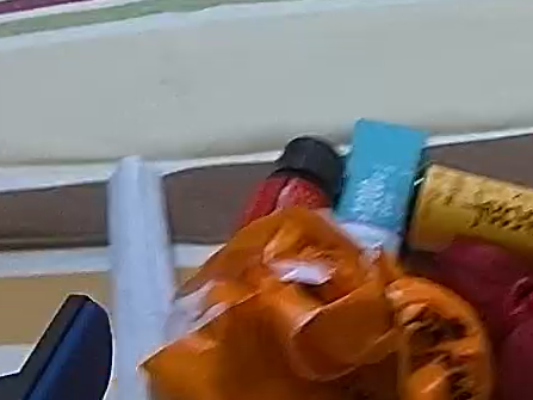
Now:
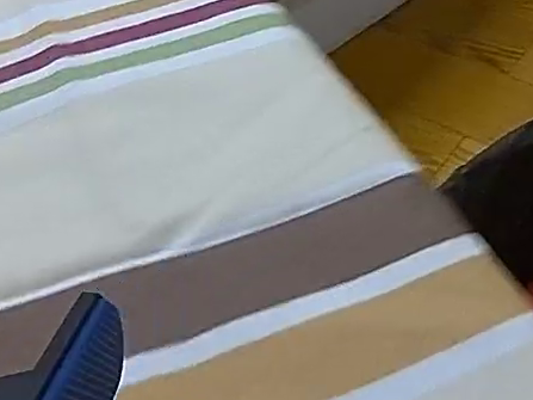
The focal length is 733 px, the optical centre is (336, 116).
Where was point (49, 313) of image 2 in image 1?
out of view
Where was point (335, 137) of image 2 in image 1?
out of view
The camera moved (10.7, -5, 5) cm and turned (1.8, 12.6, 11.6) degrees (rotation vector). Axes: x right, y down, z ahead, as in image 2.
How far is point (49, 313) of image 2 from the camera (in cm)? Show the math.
Match in image 1: out of view, so can't triangulate
Depth by eye ~ 19.2 cm
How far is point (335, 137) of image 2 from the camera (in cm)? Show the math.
Match in image 1: out of view, so can't triangulate
Depth by eye ~ 24.4 cm
